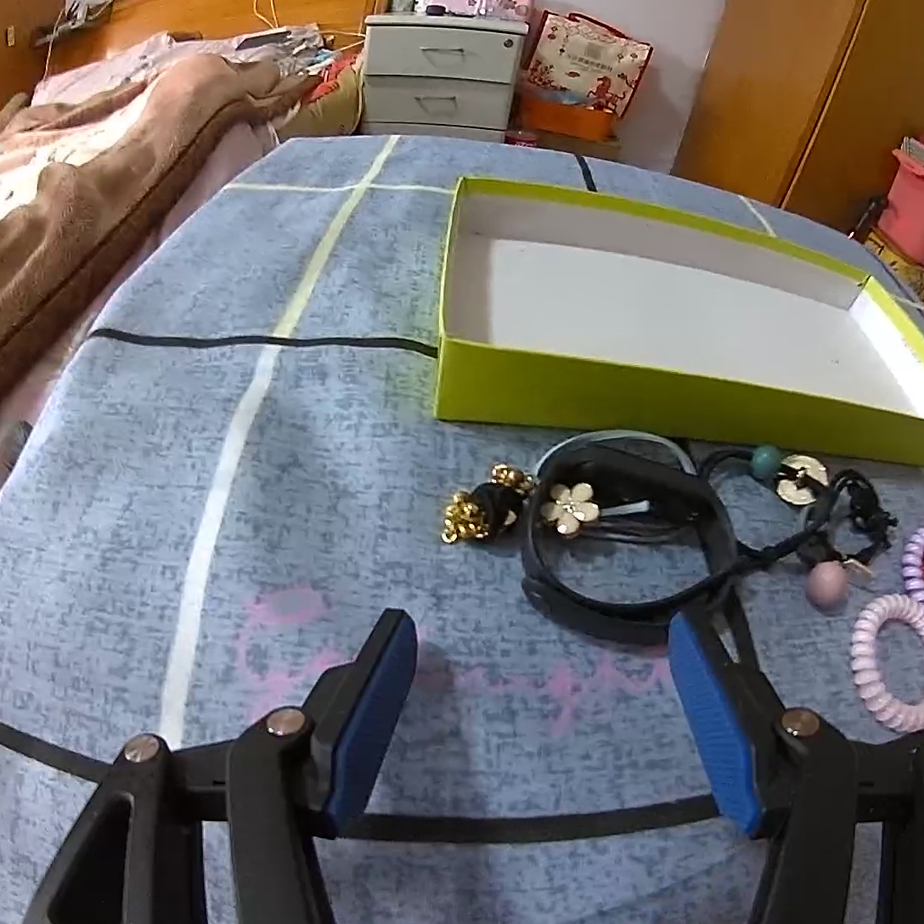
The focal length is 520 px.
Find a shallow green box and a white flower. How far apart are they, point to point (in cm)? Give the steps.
Shallow green box: pixel (588, 311), depth ~ 22.9 cm
White flower: pixel (569, 509), depth ~ 14.8 cm
Difference across the image ~ 8.7 cm
Depth difference = 22.9 - 14.8 = 8.1 cm
Straight-line distance = sqrt(difference across the image**2 + depth difference**2) = sqrt(8.7**2 + 8.1**2) = 11.9 cm
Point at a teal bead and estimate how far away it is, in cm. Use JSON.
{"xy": [767, 460], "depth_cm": 18.0}
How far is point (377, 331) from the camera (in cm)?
19.4
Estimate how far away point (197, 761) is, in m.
0.064
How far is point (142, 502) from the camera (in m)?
0.128
